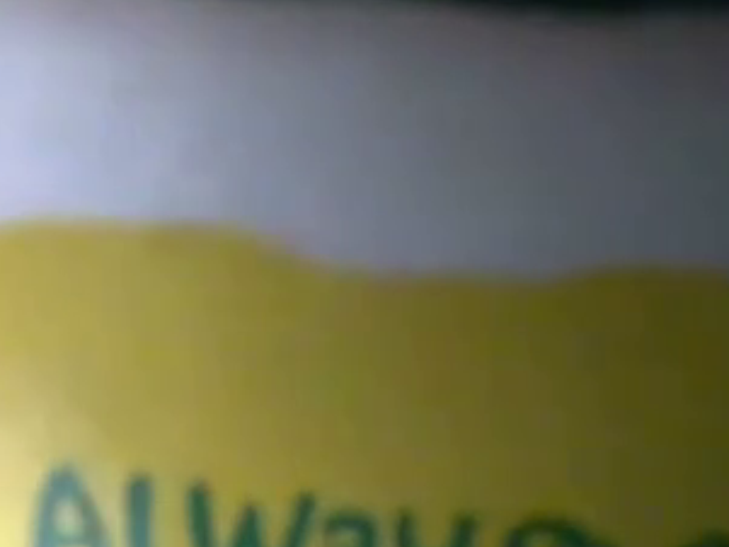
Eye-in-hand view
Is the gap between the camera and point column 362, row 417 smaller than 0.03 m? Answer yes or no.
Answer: no
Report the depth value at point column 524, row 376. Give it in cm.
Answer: 5.5
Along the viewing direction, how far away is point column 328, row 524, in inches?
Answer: 2.3
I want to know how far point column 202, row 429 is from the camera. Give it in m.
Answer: 0.058
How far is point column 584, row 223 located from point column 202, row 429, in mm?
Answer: 31
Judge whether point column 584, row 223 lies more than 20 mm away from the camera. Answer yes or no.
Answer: yes
